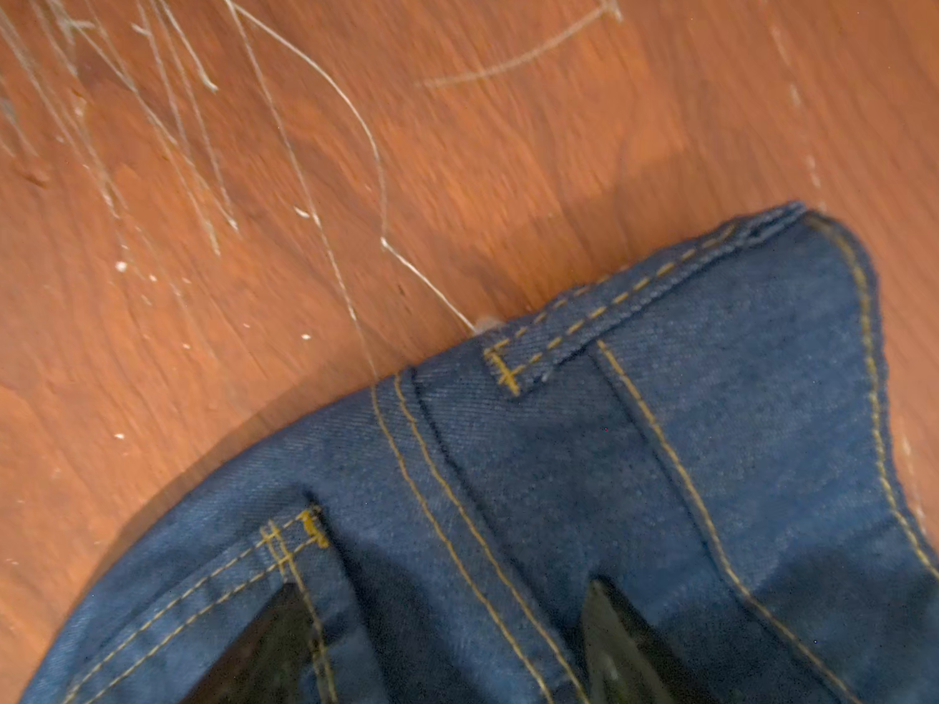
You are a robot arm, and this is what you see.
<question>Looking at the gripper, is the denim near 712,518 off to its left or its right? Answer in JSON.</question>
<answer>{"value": "right"}</answer>
